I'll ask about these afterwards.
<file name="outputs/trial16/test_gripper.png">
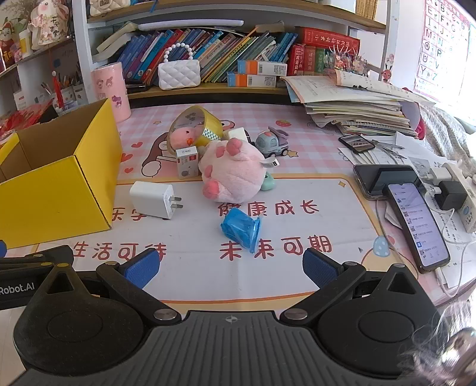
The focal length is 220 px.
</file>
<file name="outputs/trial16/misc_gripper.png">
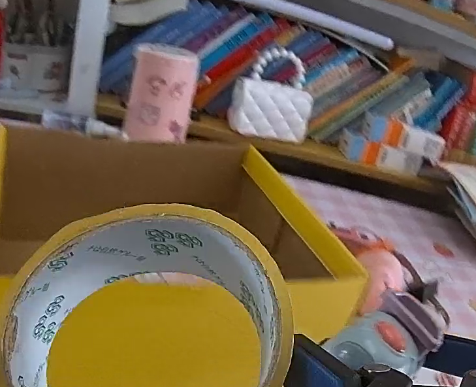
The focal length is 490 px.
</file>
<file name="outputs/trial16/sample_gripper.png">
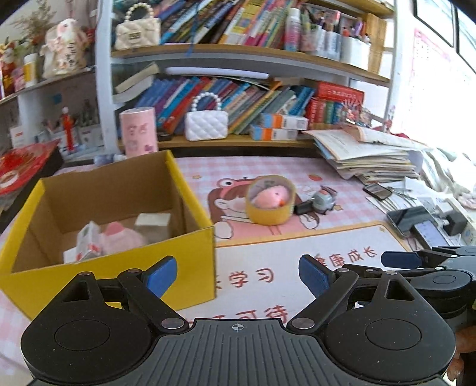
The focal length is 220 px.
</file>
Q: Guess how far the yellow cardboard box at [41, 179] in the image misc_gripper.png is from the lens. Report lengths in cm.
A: 41.0
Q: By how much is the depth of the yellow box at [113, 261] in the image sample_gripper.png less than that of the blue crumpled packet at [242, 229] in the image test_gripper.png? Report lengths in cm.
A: 8.7
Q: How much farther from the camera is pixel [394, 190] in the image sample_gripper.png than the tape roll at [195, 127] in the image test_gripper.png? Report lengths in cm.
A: 17.1
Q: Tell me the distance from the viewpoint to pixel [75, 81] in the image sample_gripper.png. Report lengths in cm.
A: 64.1
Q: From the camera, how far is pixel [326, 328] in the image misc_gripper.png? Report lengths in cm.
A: 30.9
